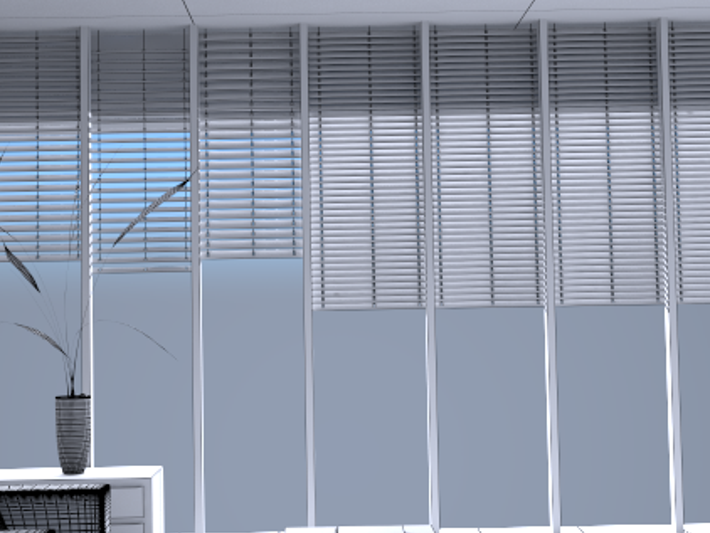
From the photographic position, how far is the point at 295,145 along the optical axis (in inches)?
350

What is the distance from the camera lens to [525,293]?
8.89 m

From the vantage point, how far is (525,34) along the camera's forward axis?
29.3 feet

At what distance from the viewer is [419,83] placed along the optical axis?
29.3 feet

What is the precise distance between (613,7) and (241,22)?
2.18 metres

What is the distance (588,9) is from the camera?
855 centimetres

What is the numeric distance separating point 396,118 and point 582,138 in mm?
1130

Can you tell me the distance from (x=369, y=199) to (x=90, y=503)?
288cm

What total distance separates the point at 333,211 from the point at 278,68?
3.04ft

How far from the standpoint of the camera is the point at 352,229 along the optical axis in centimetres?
887

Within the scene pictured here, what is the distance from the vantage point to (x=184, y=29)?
8.90m

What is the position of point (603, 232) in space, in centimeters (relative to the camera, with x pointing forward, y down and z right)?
(894, -21, 149)

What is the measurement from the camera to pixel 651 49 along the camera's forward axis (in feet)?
29.4

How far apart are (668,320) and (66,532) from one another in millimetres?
3851

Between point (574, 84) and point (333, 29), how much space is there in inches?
59.0

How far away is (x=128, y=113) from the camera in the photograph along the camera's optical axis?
9080 millimetres

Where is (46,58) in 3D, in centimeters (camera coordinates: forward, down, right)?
(889, -126, -186)

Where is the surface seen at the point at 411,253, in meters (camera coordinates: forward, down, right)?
(8.88, -0.08, 0.34)
